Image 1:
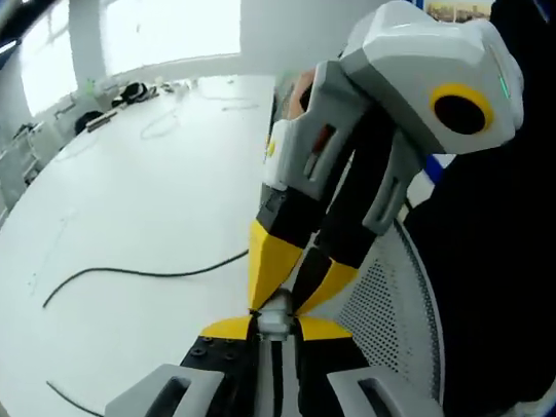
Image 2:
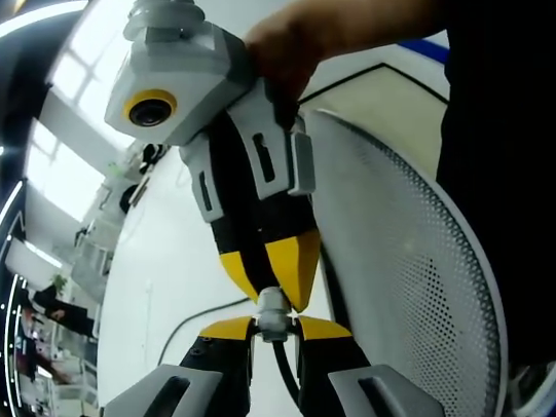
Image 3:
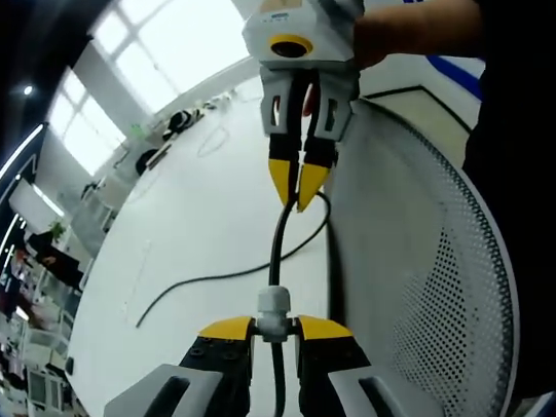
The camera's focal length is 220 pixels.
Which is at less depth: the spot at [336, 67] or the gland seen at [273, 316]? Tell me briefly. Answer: Looks like the gland seen at [273, 316].
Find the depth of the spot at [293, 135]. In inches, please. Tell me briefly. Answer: 7.0 inches or so.
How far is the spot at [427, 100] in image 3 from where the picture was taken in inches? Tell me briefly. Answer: Roughly 64.1 inches from the viewpoint.
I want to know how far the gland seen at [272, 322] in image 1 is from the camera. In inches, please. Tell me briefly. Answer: Depth: 4.0 inches.
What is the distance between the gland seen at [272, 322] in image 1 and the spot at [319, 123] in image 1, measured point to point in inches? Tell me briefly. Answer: Approximately 3.8 inches.
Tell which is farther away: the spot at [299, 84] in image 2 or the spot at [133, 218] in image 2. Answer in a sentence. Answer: It's the spot at [133, 218] in image 2.
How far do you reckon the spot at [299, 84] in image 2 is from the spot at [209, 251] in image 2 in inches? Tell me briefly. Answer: 18.7 inches
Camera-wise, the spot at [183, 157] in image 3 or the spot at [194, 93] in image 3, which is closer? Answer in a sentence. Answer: The spot at [183, 157] in image 3 is closest.
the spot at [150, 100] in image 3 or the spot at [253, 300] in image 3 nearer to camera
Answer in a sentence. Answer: The nearer one is the spot at [253, 300] in image 3.
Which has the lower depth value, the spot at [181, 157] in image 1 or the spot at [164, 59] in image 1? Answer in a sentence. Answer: That would be the spot at [181, 157] in image 1.
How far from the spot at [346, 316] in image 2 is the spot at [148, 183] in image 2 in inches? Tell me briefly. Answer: Estimated: 54.9 inches.
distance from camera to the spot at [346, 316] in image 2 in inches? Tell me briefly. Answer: 11.5 inches.
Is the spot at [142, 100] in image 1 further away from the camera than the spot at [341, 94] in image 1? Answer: yes
